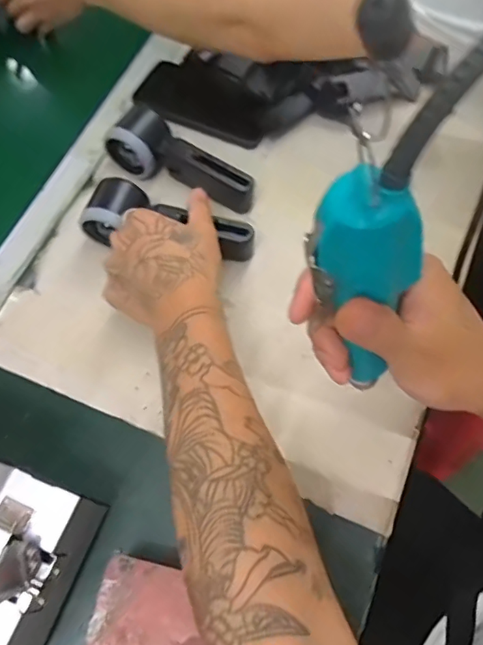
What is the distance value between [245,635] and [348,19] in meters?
0.482

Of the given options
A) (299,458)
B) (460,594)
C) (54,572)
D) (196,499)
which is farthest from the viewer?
(460,594)

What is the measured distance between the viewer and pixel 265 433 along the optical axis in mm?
324

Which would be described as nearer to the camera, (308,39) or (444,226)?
(308,39)

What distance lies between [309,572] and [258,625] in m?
0.043

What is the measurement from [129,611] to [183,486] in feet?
0.447

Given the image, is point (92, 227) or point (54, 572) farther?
point (92, 227)

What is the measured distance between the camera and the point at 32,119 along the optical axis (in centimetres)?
66.3

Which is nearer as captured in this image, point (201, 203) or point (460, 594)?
point (201, 203)

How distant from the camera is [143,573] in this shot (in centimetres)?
37.4

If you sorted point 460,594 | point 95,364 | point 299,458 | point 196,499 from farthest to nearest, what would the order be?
point 460,594 → point 95,364 → point 299,458 → point 196,499

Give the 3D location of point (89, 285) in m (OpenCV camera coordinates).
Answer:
(-0.152, -0.037, 0.516)

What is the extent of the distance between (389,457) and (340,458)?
4.1 cm

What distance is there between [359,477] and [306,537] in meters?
0.161

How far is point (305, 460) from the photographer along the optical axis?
0.437 metres

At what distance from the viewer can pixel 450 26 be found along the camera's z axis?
42.4cm

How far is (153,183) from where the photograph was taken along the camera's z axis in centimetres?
56.7

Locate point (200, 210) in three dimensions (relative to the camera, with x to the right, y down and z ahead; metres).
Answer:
(-0.037, -0.099, 0.458)

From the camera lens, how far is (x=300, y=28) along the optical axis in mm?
491

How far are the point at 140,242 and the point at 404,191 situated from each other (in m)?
0.266

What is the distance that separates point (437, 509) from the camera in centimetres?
61.7

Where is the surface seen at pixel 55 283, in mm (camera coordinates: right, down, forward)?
(-187, -39, 517)

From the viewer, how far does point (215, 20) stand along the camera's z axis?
1.696 ft
